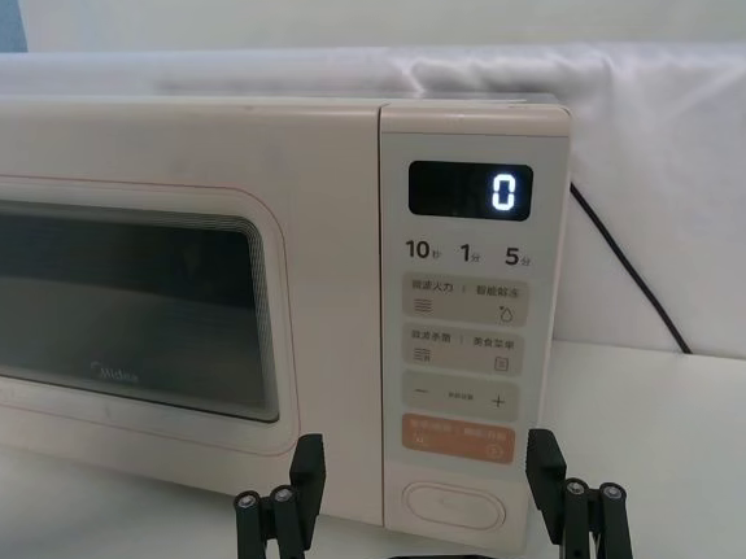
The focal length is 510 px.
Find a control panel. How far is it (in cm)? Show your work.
Pixel: (470, 340)
Edge pixels: (383, 326), (550, 326)
Apparent span = 550 - 383 = 167 px
Actual span: about 7.9 cm
Distance from the camera = focal length * actual span / apparent span = 510 * 7.9 / 167 = 24.1 cm
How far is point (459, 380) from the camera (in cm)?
25.3
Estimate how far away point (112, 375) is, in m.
0.323
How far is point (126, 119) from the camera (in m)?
0.248
